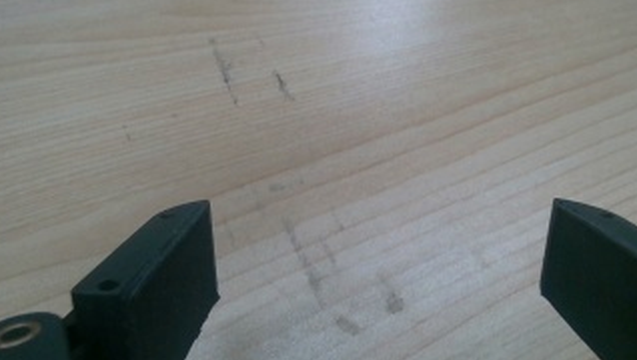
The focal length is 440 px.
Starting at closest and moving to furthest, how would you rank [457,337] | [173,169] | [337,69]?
[457,337] → [173,169] → [337,69]

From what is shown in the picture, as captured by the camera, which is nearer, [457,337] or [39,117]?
[457,337]

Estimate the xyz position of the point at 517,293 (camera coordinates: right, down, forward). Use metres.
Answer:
(0.066, 0.037, 0.139)

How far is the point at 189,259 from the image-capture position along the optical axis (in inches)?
3.41

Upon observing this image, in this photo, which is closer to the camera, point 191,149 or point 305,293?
point 305,293

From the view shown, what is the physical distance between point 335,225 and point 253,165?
0.130 ft

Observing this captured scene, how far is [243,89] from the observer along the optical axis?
0.188 meters

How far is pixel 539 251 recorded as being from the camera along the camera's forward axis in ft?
0.486

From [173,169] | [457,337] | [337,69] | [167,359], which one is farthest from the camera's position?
[337,69]

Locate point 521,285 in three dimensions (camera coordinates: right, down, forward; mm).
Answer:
(68, 35, 141)

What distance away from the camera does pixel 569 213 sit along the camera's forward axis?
0.087m

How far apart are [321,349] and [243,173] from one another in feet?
0.230

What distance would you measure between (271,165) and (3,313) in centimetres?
9.6

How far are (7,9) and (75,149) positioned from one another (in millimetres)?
98

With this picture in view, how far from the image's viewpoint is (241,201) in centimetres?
15.7

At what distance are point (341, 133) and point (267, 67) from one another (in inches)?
1.92

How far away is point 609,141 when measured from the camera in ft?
0.583

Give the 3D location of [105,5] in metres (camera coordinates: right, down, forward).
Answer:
(-0.103, -0.084, 0.216)

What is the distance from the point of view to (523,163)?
170 mm

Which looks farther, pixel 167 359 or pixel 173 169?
pixel 173 169

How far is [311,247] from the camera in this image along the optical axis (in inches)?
5.79

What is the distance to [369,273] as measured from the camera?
142 mm

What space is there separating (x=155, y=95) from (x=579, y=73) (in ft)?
0.629
